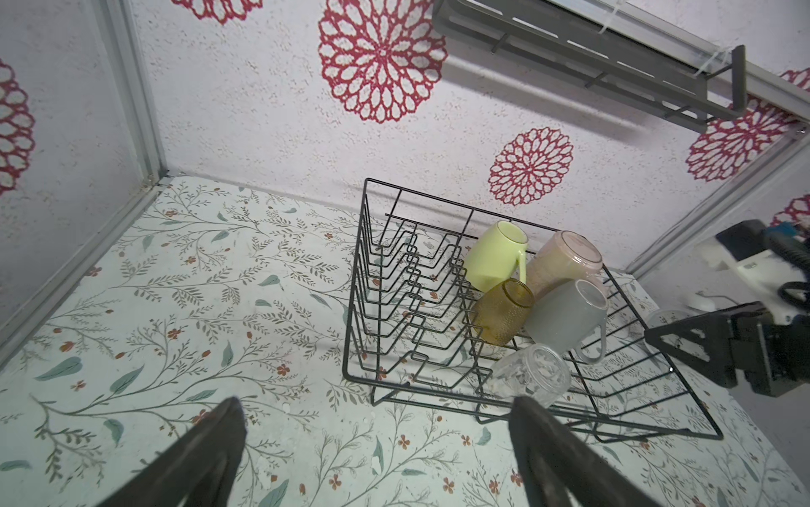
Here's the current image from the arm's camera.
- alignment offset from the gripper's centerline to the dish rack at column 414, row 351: Right by 5.4 centimetres and down by 22.3 centimetres
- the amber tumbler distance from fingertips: 36.5 centimetres
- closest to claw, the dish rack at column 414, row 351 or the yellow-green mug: The dish rack
